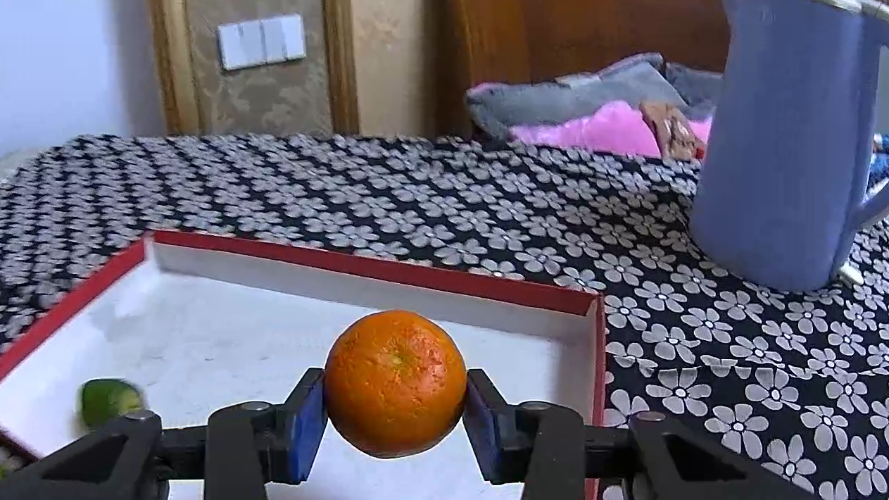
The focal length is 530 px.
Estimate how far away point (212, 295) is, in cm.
34.5
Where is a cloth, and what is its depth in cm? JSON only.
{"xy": [835, 372], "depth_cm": 24.0}
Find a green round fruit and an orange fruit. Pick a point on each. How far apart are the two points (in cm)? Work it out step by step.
Green round fruit: at (104, 397), depth ≈ 23.0 cm
Orange fruit: at (393, 369), depth ≈ 12.0 cm
Gap across the image ≈ 15.3 cm
Depth gap = 23.0 − 12.0 = 11.0 cm
Total distance = √(gap across the image² + depth gap²) = √(15.3² + 11.0²) = 18.8 cm
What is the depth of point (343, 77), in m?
1.079
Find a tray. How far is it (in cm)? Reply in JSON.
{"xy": [210, 321], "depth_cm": 32.3}
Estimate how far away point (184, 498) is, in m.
0.210
